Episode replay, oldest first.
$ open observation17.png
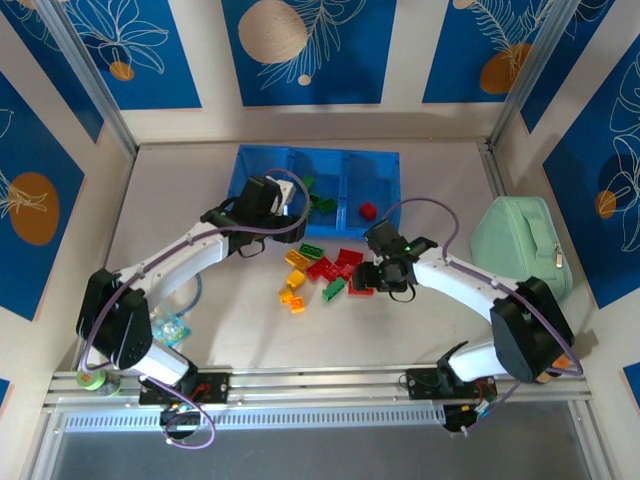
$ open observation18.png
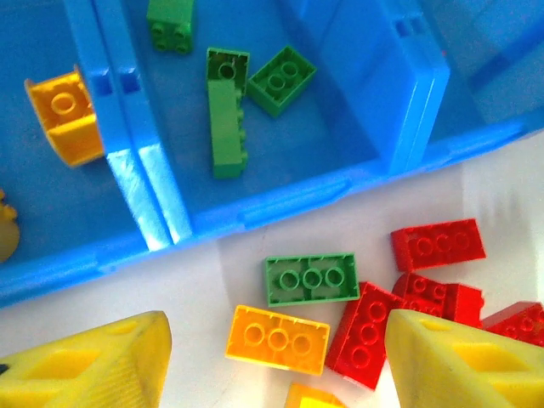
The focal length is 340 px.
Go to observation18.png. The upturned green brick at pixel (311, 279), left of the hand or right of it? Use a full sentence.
To reach the upturned green brick at pixel (311, 279), the hand has to go right.
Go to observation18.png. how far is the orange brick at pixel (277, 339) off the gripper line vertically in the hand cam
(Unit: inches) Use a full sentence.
To line the gripper up with the orange brick at pixel (277, 339) in its own frame, it must move 4.0 in down.
